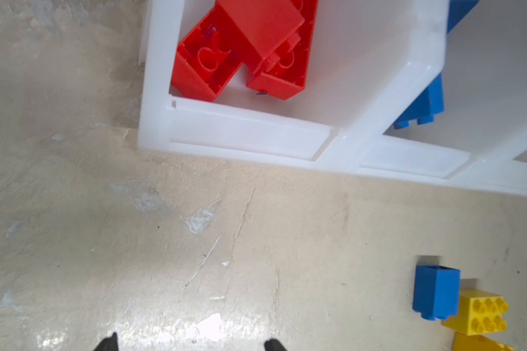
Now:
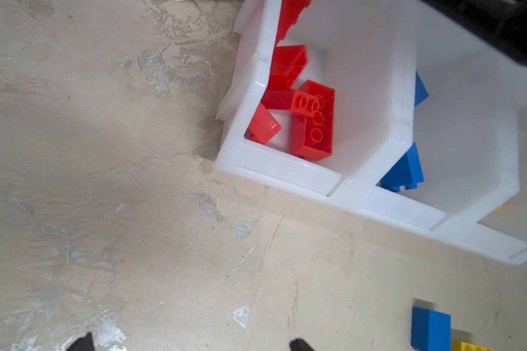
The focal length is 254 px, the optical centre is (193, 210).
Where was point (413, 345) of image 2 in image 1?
[415, 308]
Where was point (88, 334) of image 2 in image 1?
out of view
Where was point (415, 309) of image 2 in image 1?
[420, 268]
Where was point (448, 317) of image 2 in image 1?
[457, 272]
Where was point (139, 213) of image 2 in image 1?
[44, 230]
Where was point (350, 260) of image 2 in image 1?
[343, 229]
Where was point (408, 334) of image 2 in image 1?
[410, 298]
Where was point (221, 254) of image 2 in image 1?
[174, 259]
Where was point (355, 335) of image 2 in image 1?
[350, 314]
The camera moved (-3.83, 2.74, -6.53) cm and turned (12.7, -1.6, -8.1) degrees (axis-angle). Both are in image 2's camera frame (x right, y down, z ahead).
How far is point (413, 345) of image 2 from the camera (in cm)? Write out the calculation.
Match in image 1: (415, 308)
Lens distortion: small, but non-square pixels can throw off triangulation
Depth by eye ≈ 25.9 cm
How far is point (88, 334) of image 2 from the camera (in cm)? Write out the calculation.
Match in image 1: out of view, so can't triangulate
Depth by eye ≈ 18.4 cm
